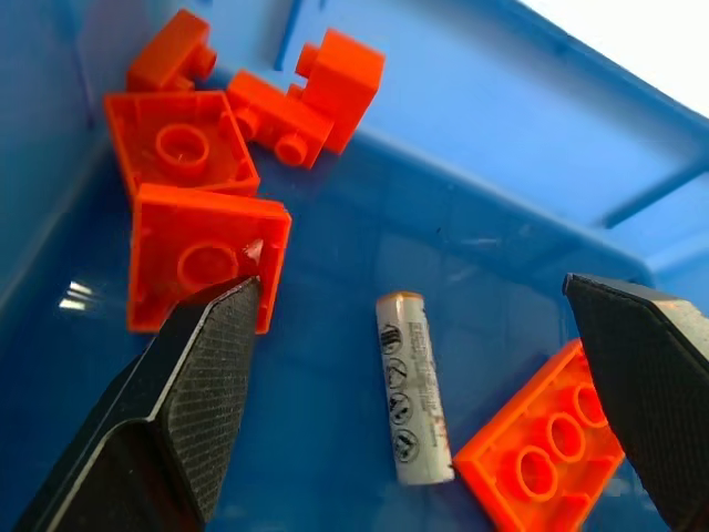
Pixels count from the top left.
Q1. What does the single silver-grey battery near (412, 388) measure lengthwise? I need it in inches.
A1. 2.1

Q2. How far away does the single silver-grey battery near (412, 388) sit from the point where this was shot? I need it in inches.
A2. 4.8

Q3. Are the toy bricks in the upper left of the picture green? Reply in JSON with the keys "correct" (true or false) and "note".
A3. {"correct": false, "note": "The toy bricks in the upper left are orange-red, not green."}

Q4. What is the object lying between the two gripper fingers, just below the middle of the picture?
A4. A slim silver-grey battery

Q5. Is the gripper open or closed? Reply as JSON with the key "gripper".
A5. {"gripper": "open"}

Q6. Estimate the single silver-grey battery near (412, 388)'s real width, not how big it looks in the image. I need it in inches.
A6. 0.6

